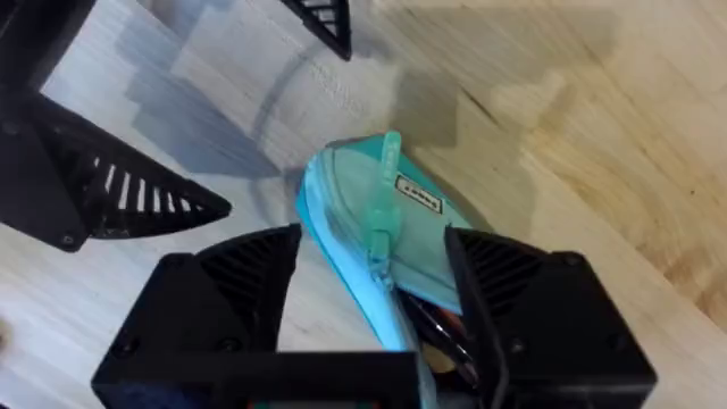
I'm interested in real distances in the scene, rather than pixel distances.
How distant is the spot at <517, 312> from the spot at <140, 355>? A rough figure will do. Write numbers in words.
one hundred five millimetres
Distance of the spot at <368, 347> relative to the spot at <700, 375>? A rough figure will do. Write numbers in words.
two hundred fifty-seven millimetres
Could you estimate how far the spot at <368, 347> is from the camera? A rough figure will do. Write numbers in words.
three hundred twenty-five millimetres
Quick one: the spot at <304, 51> nearer the lens than the spot at <212, 205>? True or false?
false
Let me know the depth of the spot at <700, 375>. A rough figure will do. Write numbers in words.
three hundred twenty-one millimetres
How far does the spot at <517, 312> lie from the point of view of this shot? A rough figure will do. Write numbers in words.
one hundred twenty-three millimetres
Looking at this photo, what's the depth of the spot at <148, 81>? A rough figure will do. Write numbers in words.
two hundred sixty-four millimetres
